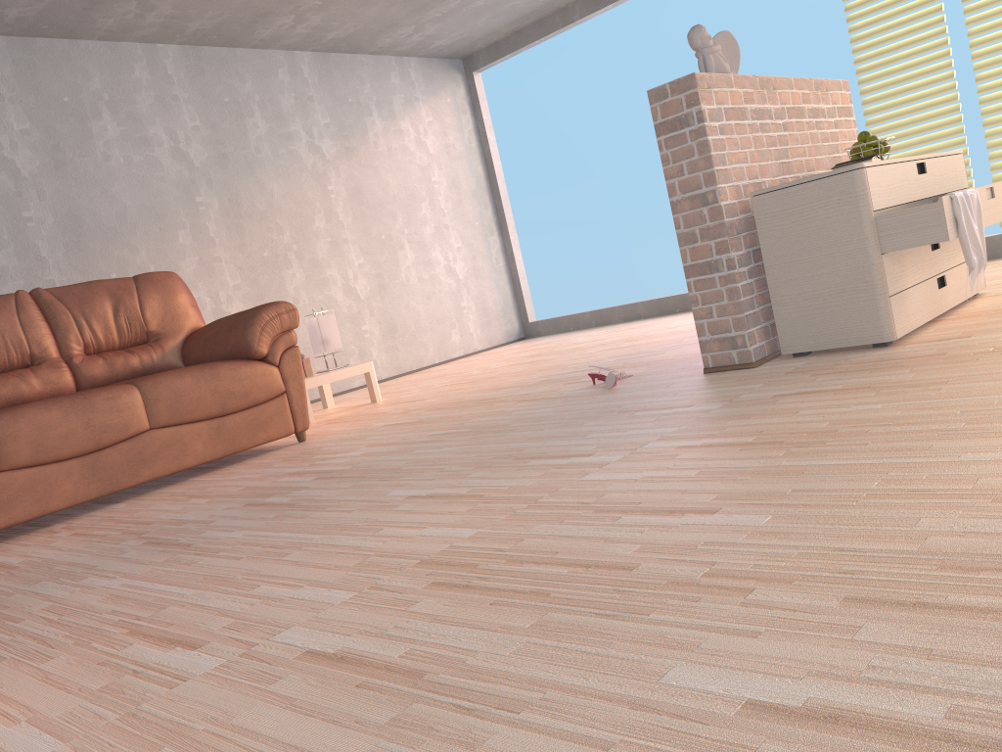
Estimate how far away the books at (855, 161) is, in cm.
325.3
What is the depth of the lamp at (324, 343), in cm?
511.7
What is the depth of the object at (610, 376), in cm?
364.7
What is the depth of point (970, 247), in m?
2.847
